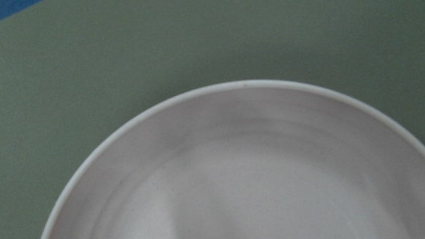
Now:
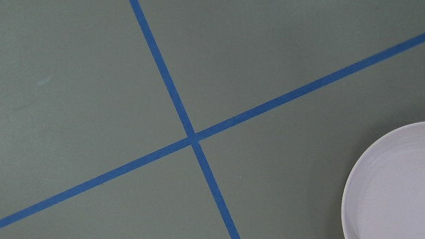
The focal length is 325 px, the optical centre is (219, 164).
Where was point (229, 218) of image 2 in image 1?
out of view
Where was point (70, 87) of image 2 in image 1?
out of view
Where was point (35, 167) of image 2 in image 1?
out of view
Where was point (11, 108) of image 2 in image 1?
out of view
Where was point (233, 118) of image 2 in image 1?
out of view
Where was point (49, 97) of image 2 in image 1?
out of view
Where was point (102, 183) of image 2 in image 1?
out of view
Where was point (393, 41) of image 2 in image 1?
out of view
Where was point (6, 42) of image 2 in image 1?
out of view
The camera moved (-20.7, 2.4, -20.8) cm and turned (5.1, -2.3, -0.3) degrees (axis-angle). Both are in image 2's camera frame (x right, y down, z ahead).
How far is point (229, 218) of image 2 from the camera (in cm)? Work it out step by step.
Match in image 1: out of view, so can't triangulate
Depth by eye ~ 38.3 cm
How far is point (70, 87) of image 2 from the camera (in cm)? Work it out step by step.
Match in image 1: out of view, so can't triangulate
Depth by eye ~ 40.2 cm
